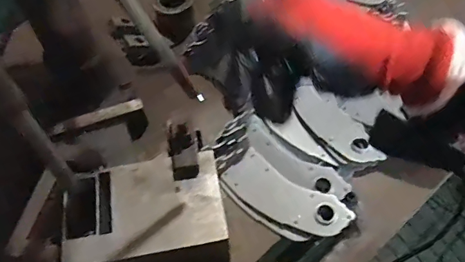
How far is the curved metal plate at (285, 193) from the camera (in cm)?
56.9
